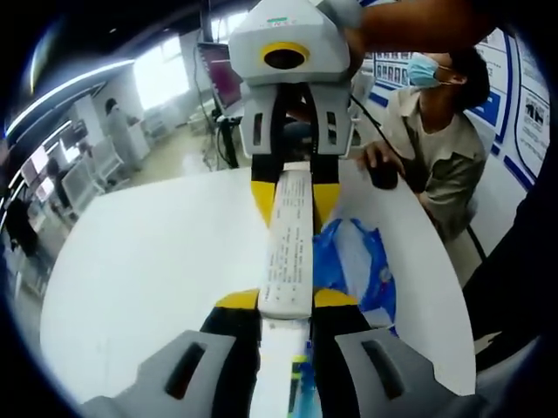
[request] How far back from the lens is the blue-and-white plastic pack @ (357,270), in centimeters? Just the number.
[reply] 16.7
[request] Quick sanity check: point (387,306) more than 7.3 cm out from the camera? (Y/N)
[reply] Y
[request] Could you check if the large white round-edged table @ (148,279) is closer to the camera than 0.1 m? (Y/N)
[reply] N
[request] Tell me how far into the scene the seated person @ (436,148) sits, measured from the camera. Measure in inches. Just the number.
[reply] 14.7
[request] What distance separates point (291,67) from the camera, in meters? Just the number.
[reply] 0.088
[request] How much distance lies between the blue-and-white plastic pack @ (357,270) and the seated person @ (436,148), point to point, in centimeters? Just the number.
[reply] 47.3
